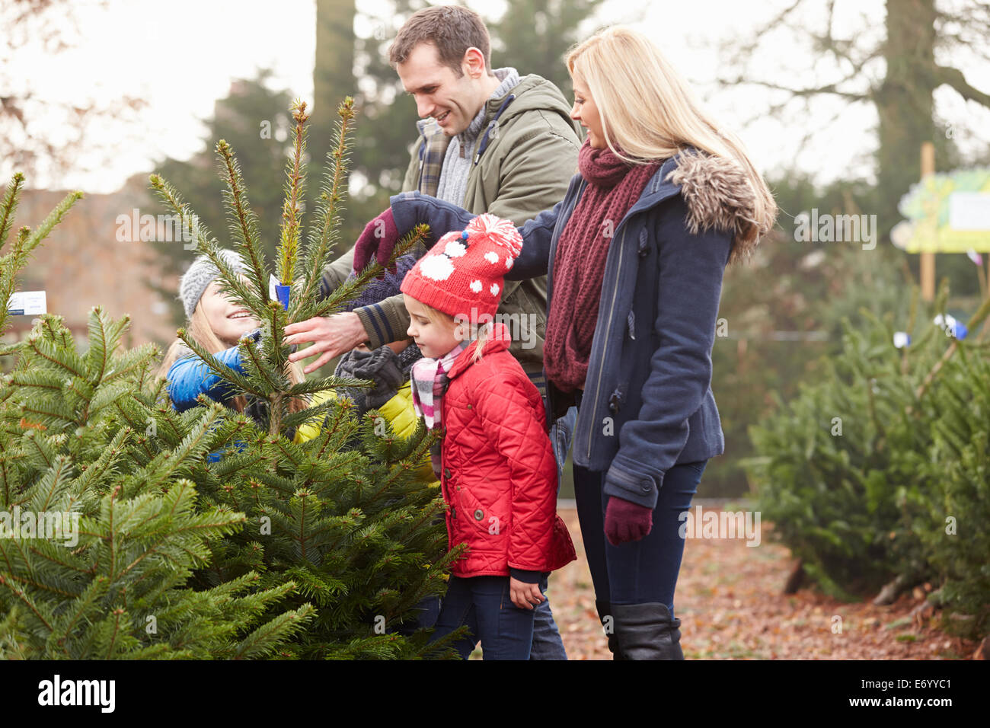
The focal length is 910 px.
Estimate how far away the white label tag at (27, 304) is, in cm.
235.0
